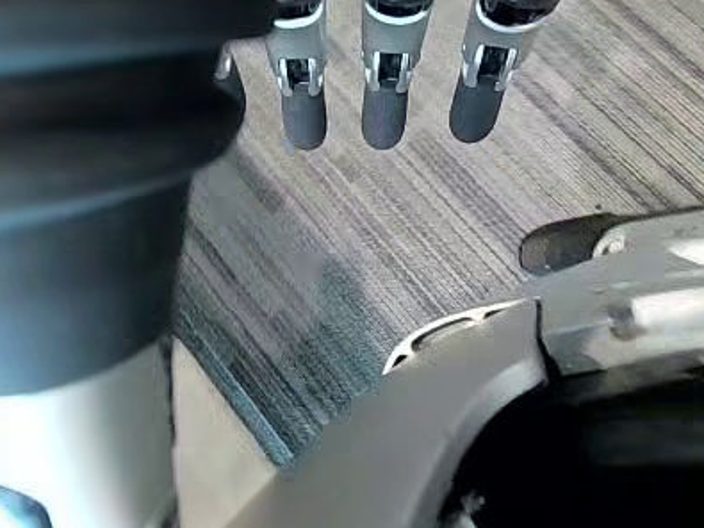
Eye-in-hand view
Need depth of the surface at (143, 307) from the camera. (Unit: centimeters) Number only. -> 6.5
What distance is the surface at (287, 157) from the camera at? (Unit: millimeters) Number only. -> 658
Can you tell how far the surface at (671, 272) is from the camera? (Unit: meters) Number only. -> 0.173
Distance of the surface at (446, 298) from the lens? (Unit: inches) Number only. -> 24.2
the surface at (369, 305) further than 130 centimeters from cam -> No
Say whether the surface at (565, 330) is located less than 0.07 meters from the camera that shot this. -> No
